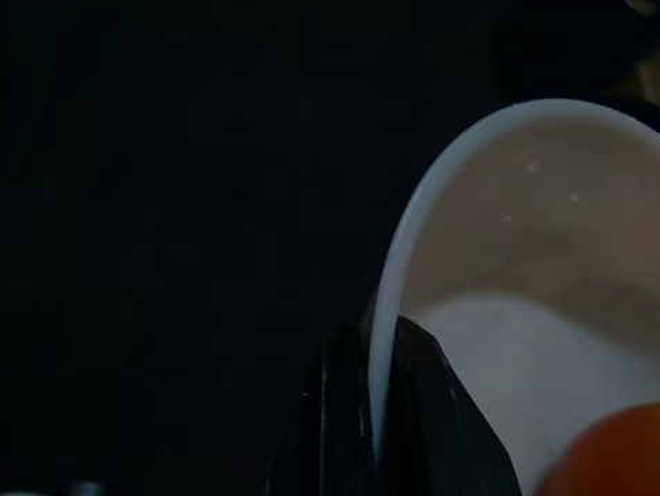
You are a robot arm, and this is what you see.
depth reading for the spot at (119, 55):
32.3 inches
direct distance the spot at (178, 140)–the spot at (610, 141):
29.0 inches
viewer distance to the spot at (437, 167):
3.9 inches
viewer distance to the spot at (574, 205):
5.7 inches
